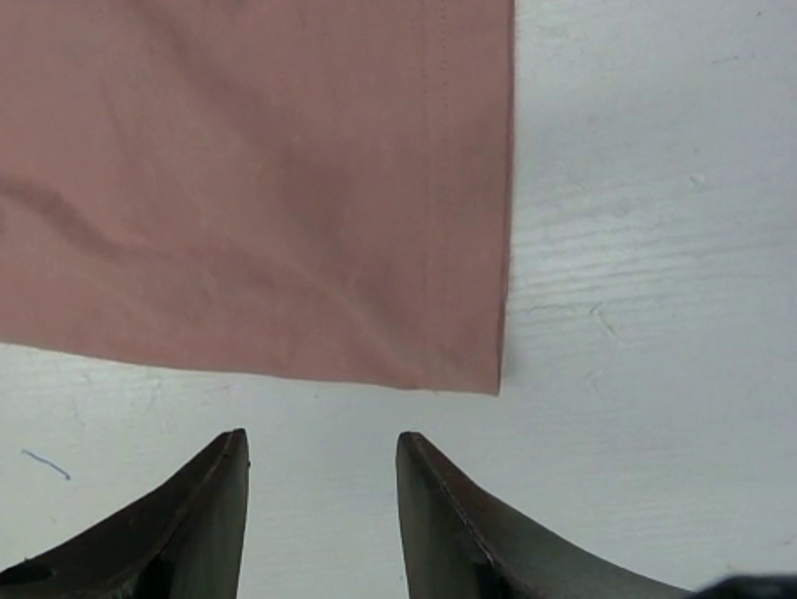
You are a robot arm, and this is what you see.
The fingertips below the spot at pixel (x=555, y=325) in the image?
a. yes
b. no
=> a
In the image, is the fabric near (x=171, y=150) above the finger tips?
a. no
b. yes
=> b
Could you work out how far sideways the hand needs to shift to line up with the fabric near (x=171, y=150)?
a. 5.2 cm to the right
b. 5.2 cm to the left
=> b
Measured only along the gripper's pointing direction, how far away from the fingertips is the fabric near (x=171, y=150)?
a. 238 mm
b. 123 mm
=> b
